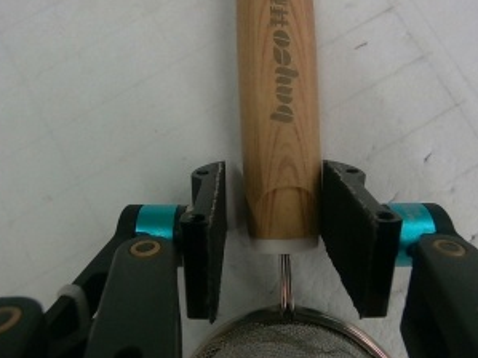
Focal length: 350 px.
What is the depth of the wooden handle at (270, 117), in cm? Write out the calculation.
Actual size ≈ 2.0 cm
Endpoints: (242, 119), (319, 116)
Size in pixels = √((319 - 242)² + (119 - 116)²) = 77 px
Depth = focal length × actual size / size in pixels = 350 × 2.0 / 77 = 9.1 cm
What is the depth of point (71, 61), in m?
0.116
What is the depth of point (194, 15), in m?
0.117
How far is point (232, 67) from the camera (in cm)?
11.5
